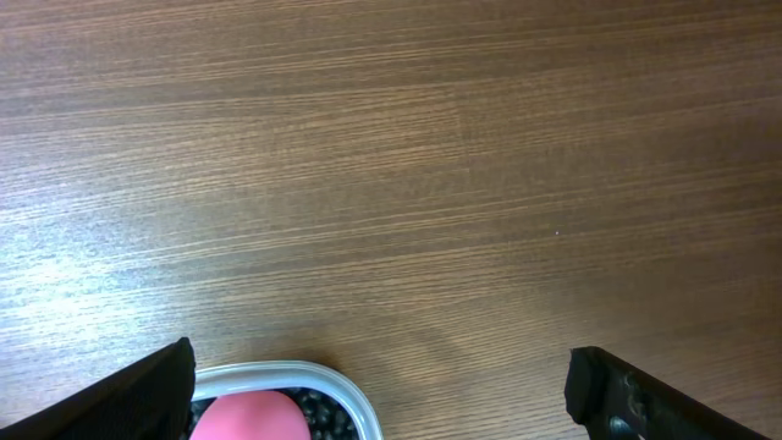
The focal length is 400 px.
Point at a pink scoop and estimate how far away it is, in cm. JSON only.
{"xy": [257, 414], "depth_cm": 20.2}
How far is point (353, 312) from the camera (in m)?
0.270
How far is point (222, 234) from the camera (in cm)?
27.2
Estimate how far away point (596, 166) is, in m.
0.282
